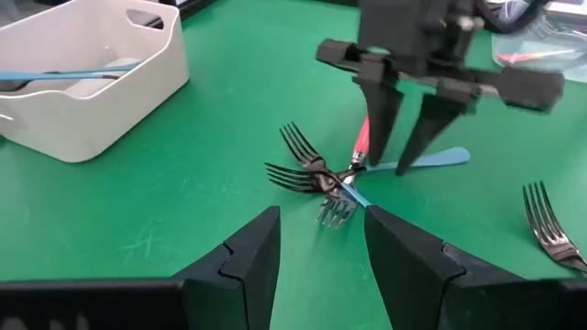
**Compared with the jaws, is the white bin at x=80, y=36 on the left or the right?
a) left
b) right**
a

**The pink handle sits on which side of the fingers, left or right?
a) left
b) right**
b

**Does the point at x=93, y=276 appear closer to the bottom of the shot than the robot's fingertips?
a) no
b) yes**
b

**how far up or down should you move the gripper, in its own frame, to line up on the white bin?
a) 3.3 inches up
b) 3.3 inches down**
a

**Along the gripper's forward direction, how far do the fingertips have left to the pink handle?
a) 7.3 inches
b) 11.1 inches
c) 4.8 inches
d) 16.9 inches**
a

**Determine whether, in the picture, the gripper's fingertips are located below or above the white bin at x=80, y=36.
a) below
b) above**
a

